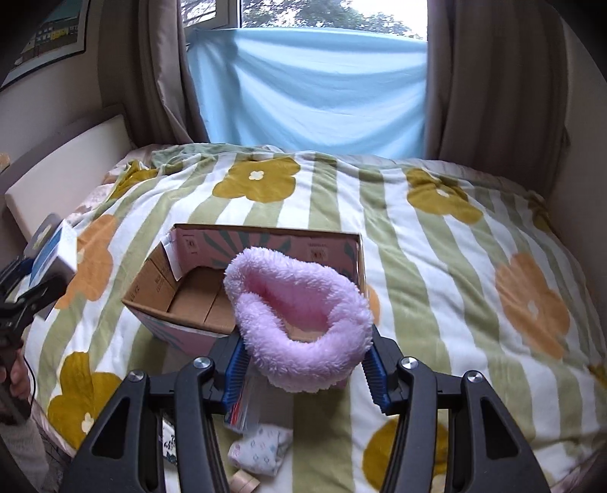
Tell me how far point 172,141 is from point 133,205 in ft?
2.001

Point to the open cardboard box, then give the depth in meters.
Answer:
[197, 299], 0.364 meters

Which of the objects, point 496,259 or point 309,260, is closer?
point 309,260

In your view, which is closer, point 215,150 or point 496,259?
point 496,259

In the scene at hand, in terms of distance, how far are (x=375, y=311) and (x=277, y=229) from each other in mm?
192

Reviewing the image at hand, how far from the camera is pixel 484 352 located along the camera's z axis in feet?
0.830

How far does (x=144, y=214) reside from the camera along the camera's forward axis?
483 millimetres

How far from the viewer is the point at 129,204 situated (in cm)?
48.4

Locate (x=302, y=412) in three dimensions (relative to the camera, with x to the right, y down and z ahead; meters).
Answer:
(-0.001, 0.193, 0.247)

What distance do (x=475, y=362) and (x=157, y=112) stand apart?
1367mm

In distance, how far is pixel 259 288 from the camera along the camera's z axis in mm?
105

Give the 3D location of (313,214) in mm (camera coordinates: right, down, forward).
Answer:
(23, -101, 525)

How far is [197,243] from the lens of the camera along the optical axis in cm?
37.8

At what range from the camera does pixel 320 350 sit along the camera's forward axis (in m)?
0.081

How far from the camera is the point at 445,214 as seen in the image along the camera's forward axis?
515 mm

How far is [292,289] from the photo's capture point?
9.9cm

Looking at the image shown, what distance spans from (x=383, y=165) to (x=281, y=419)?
778mm

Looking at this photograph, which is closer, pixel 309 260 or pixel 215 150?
pixel 309 260
